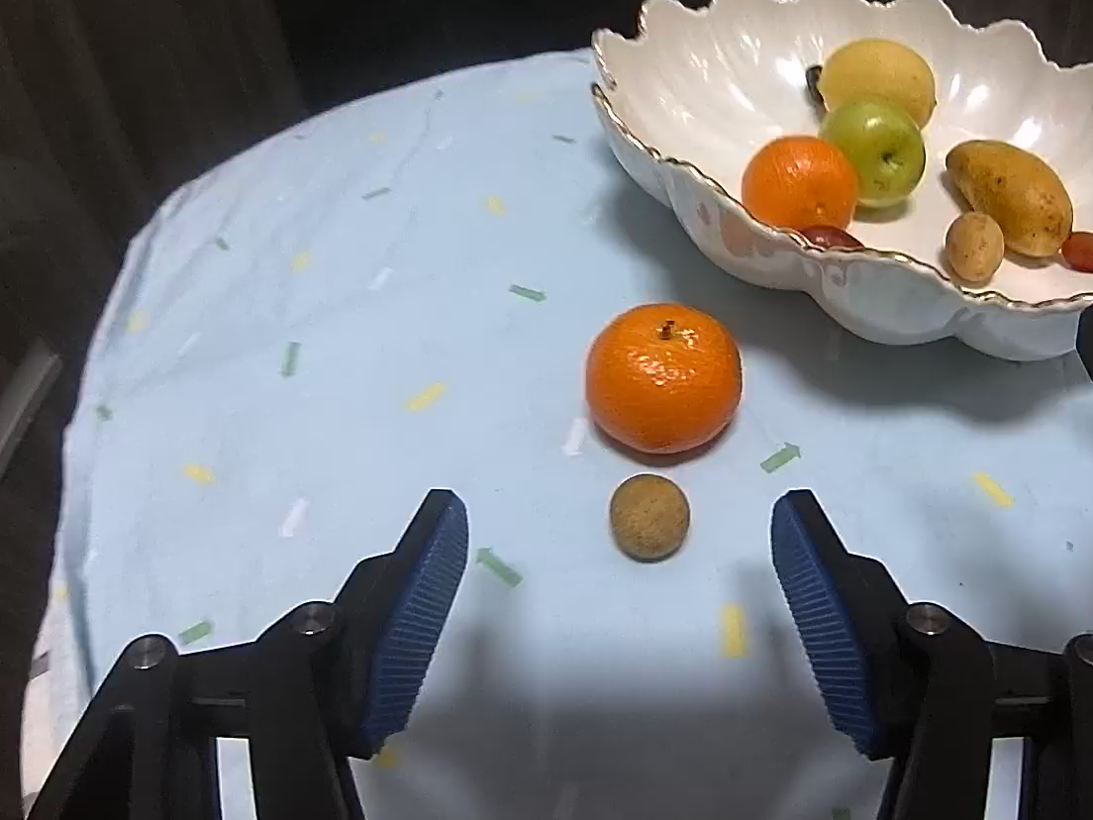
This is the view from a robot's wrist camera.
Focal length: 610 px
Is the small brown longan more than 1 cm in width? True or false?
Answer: true
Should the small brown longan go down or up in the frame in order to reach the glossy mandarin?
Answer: up
